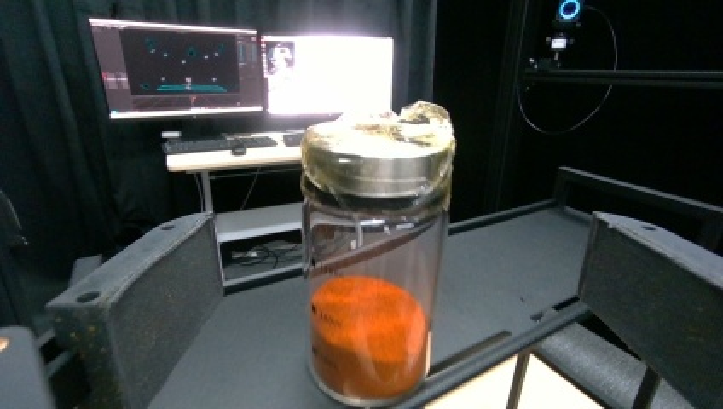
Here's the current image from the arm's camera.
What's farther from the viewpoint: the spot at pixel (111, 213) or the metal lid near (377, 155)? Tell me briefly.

I'd go with the spot at pixel (111, 213).

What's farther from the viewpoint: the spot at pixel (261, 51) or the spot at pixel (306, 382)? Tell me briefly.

I'd go with the spot at pixel (261, 51).

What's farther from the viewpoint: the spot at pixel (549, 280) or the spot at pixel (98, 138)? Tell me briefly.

I'd go with the spot at pixel (98, 138).

